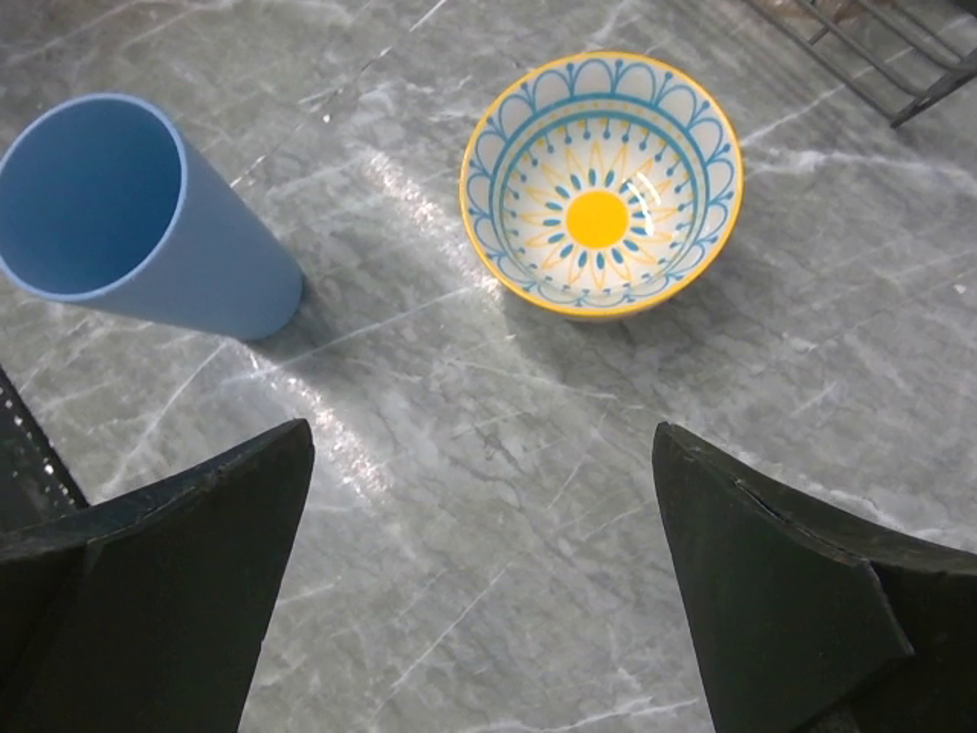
The patterned bowl — how wide is it in reality? Use a full sentence.
From the image, the width of the patterned bowl is estimated at 12.2 centimeters.

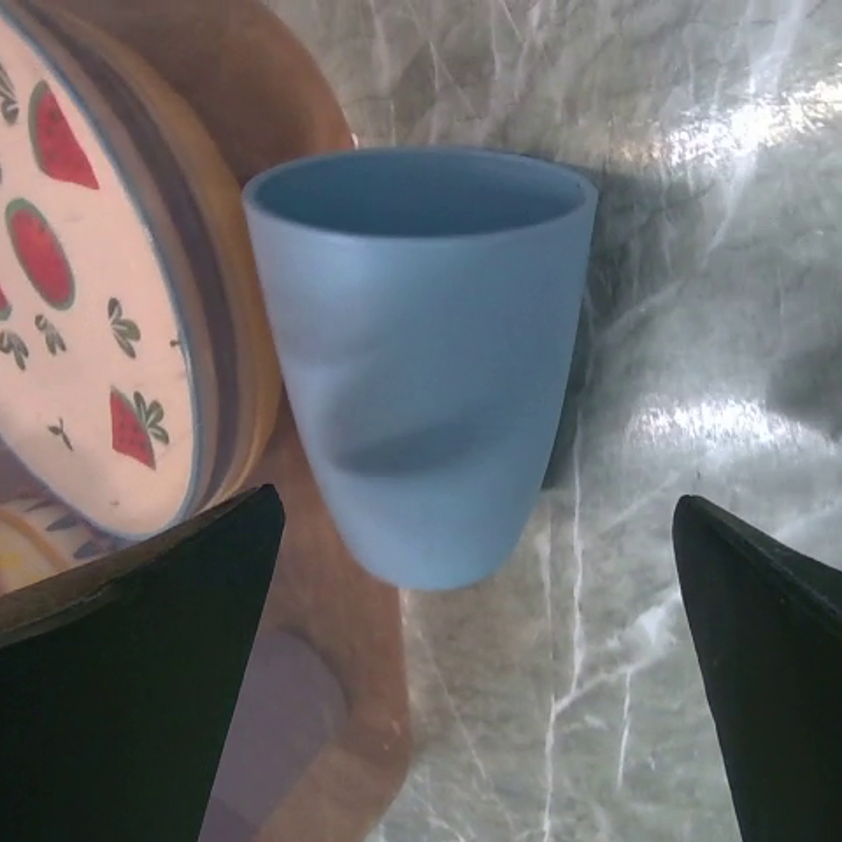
The light-blue cup — how wide is it in reality? Use a full sentence.
From the image, the width of the light-blue cup is estimated at 6.5 centimeters.

